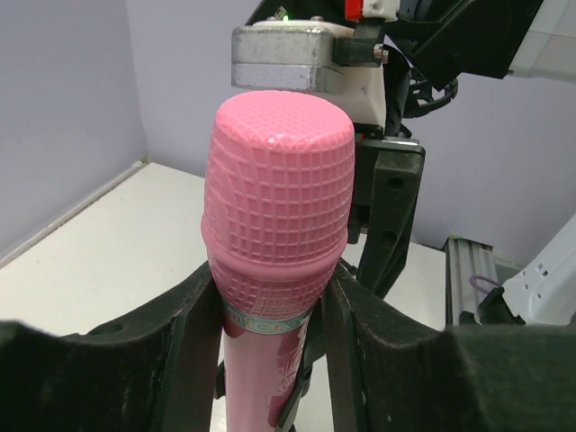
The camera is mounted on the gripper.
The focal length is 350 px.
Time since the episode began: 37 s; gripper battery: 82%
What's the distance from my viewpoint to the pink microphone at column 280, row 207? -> 8.6 cm.
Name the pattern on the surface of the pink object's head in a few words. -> A raised grid-like mesh
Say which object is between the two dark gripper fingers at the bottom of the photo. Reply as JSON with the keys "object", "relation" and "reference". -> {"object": "pink microphone", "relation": "between", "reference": "dark gripper fingers"}
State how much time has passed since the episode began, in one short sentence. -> 37 s have passed since the episode began.
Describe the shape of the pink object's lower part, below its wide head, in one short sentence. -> It is a long, narrow, roughly cylindrical handle.
